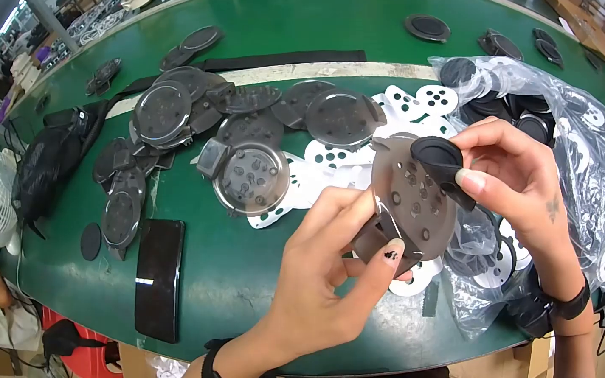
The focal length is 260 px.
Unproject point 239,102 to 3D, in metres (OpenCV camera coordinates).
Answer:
(-0.086, -0.116, 0.332)

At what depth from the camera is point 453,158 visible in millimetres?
160

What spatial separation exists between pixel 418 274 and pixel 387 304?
4.9cm

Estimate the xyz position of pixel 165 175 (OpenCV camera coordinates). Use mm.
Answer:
(-198, -22, 339)

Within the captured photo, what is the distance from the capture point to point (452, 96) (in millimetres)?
316

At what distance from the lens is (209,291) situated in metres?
0.28

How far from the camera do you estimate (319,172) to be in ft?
1.00

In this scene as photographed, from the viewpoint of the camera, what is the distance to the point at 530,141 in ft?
0.40

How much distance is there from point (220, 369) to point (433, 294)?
232mm

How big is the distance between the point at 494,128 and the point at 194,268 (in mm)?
329

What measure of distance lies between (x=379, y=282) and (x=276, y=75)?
13.70 inches

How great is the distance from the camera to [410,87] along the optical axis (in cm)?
34.4

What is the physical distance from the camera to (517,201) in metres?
0.12

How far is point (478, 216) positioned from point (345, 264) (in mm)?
120

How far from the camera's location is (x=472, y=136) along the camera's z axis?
146 millimetres

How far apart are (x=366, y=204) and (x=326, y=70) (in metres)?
0.30

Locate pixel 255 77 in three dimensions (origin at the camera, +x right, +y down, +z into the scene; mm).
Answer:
(-76, -179, 386)

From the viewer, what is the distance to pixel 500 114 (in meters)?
0.30
